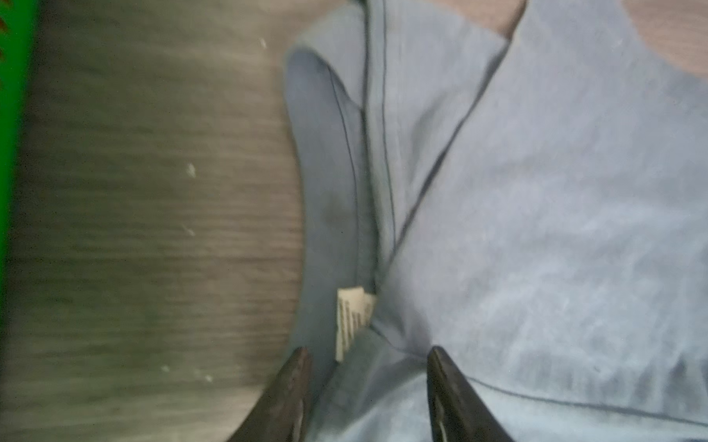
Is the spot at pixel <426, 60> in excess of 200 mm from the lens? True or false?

False

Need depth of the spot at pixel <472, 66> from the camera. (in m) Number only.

0.111

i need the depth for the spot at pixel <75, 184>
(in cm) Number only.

9.6

